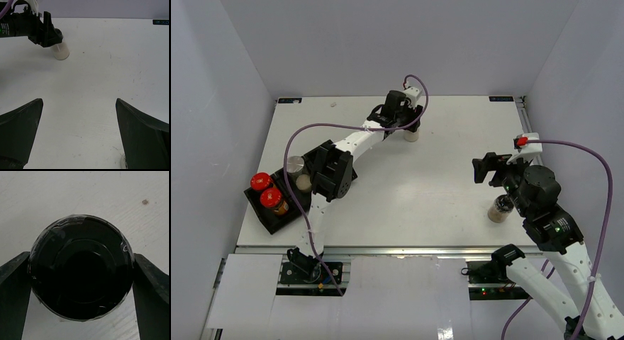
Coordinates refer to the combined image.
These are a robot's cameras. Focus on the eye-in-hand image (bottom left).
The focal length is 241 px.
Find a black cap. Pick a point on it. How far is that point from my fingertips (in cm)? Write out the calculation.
Where the fingertips would meet: pixel (82, 259), depth ~ 14.9 cm
Black cap: pixel (81, 274), depth ~ 12.3 cm
Ahead = object depth - fingertip depth = 12.3 - 14.9 = -2.6 cm
Right of the fingertips ~ 0.0 cm
Down from the fingertips ~ 0.5 cm
Total distance = sqrt(ahead**2 + right**2 + down**2) = sqrt((-2.6)**2 + 0.0**2 + 0.5**2) = 2.6 cm
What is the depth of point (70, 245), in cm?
12.4
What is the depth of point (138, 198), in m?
0.25
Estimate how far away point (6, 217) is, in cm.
23.8
